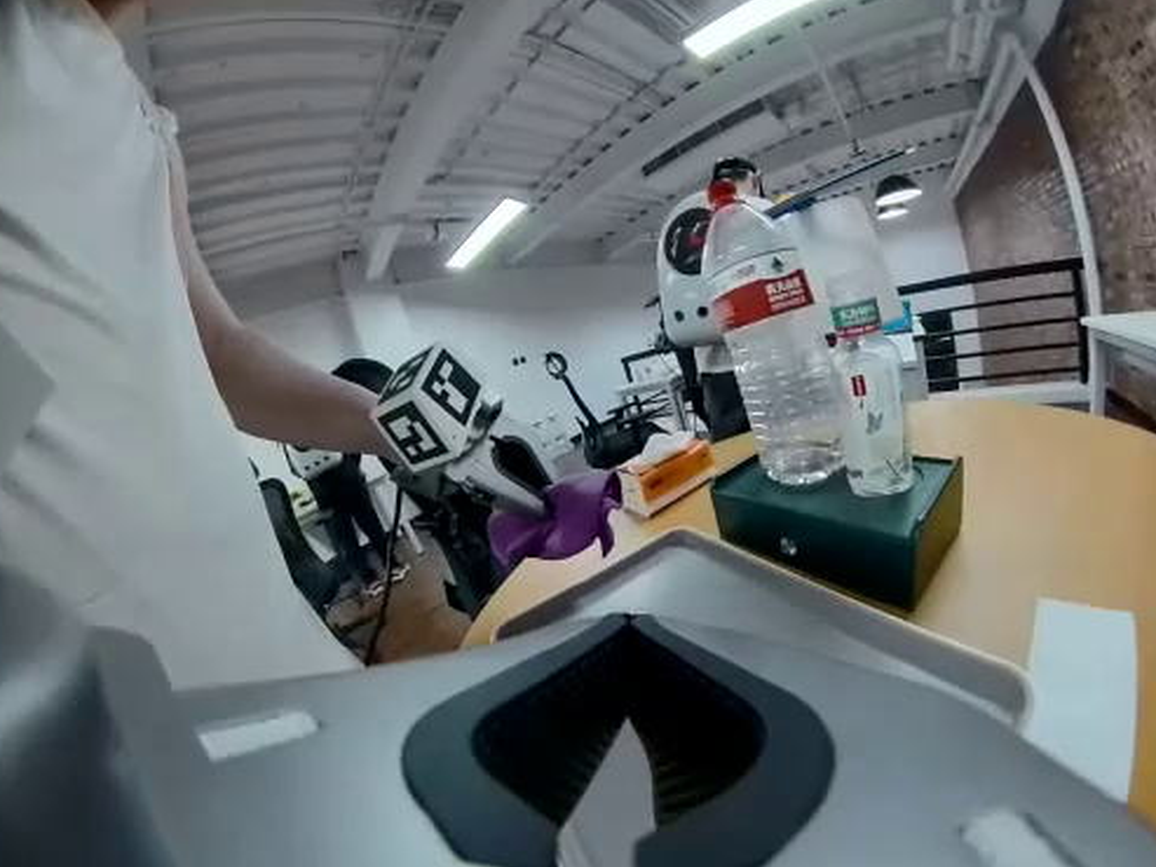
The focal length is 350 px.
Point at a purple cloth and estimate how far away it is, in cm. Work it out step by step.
Position in the image: (580, 504)
Opposite edges: (550, 487), (562, 559)
Apparent span = √((562 - 550)² + (559 - 487)²) = 73 px
Real span ≈ 7.1 cm
Distance from the camera = focal length · real span / apparent span = 350 · 7.1 / 73 = 34.0 cm
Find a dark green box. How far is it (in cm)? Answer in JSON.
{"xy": [882, 551], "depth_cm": 24.0}
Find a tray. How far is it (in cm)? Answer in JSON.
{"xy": [695, 579], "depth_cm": 35.8}
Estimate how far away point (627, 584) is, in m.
0.387
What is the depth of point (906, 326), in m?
1.517
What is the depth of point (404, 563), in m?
2.594
